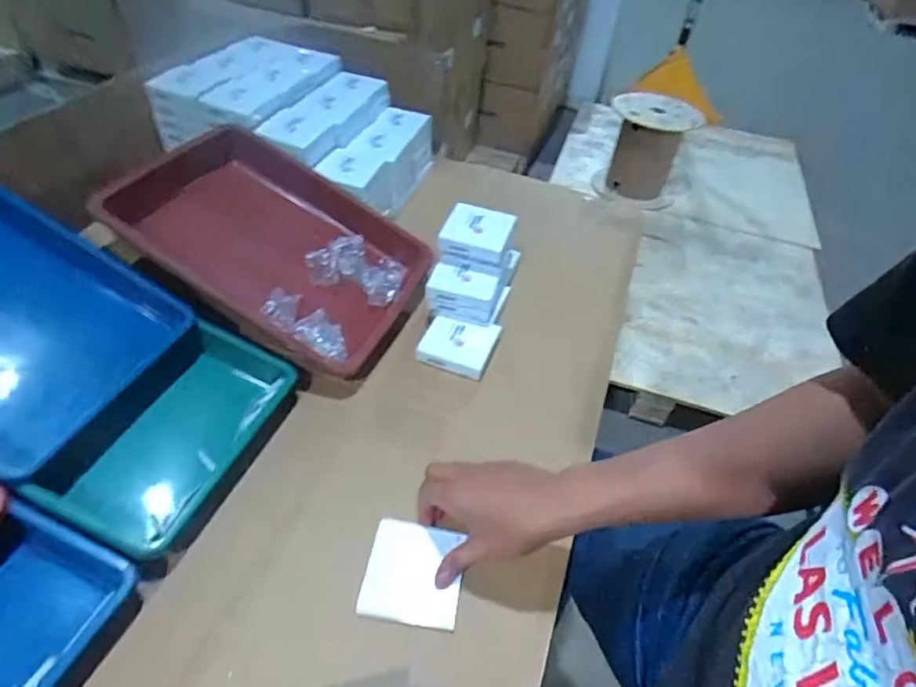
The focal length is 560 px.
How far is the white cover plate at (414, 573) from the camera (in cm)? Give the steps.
Edges: (423, 526), (404, 624)
True span: about 9.2 cm
Span in pixels = sqrt((423 - 404)^2 + (624 - 526)^2) = 100 px
Distance from the camera = focal length * true span / span in pixels = 560 * 9.2 / 100 = 51.5 cm
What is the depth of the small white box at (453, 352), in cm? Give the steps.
Edges: (424, 332), (492, 355)
True span: about 9.2 cm
Span in pixels = sqrt((492 - 424)^2 + (355 - 332)^2) = 72 px
Distance from the camera = focal length * true span / span in pixels = 560 * 9.2 / 72 = 71.6 cm
